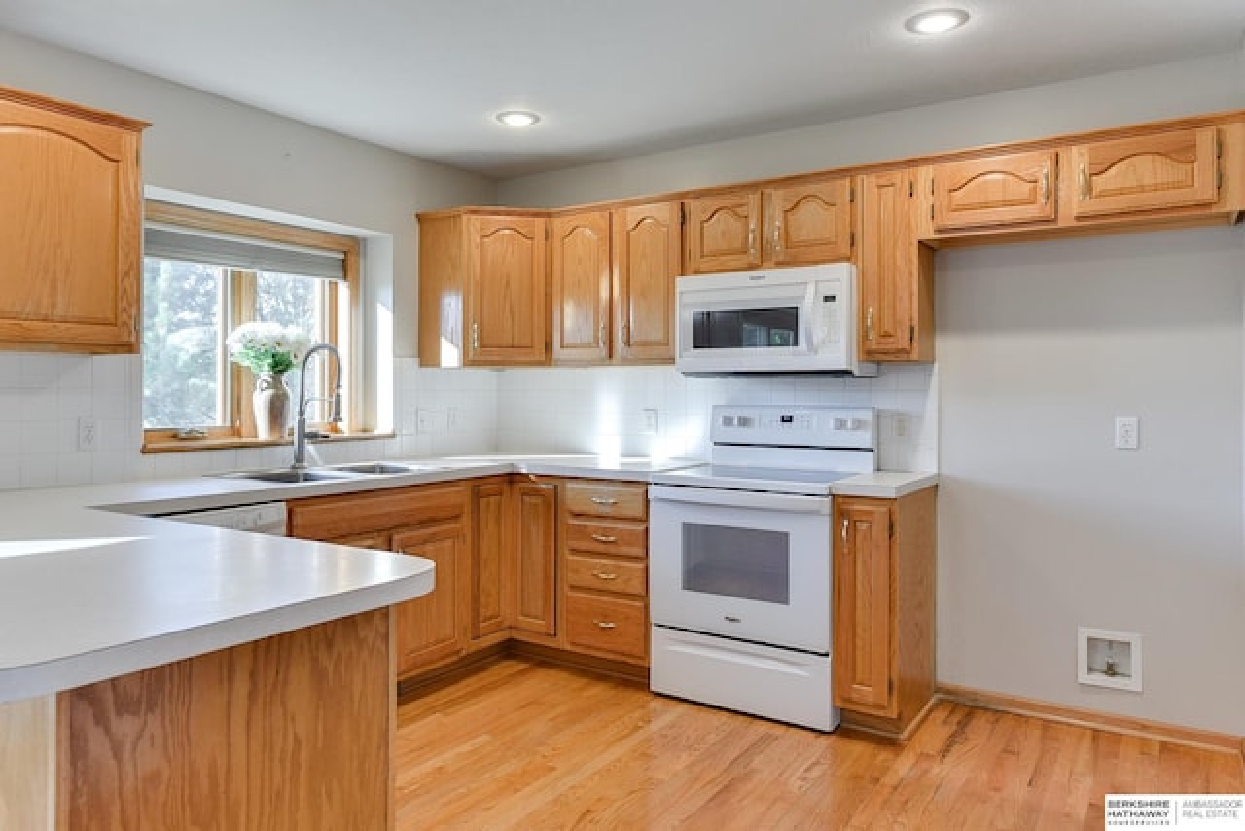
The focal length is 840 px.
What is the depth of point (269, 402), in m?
3.424
